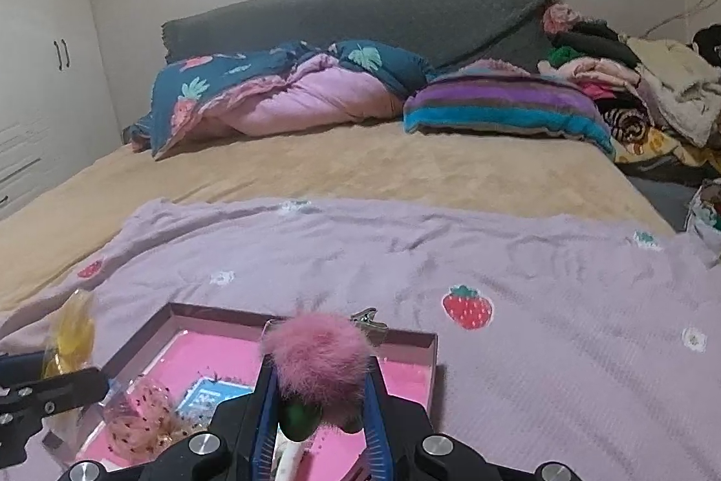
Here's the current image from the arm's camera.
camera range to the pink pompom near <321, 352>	11.9 centimeters
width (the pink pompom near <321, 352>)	2.9 centimeters
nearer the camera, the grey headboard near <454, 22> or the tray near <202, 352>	the tray
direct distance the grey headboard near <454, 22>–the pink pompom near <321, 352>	199.7 centimeters
